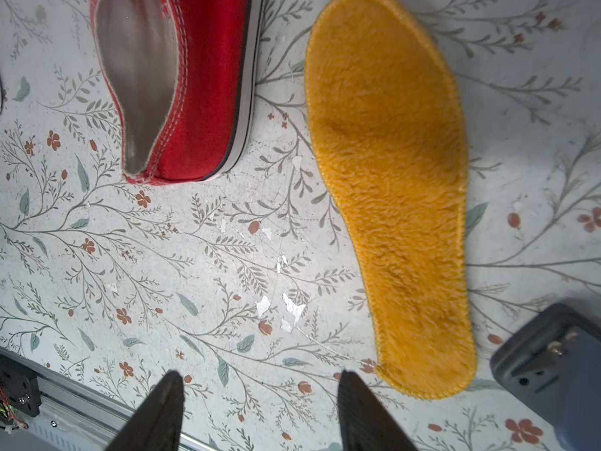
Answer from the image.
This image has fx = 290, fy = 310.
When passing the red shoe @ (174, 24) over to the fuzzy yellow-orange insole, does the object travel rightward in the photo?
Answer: yes
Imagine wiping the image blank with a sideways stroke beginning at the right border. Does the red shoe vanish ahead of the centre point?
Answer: no
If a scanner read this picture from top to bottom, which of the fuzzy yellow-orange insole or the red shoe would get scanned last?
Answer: the fuzzy yellow-orange insole
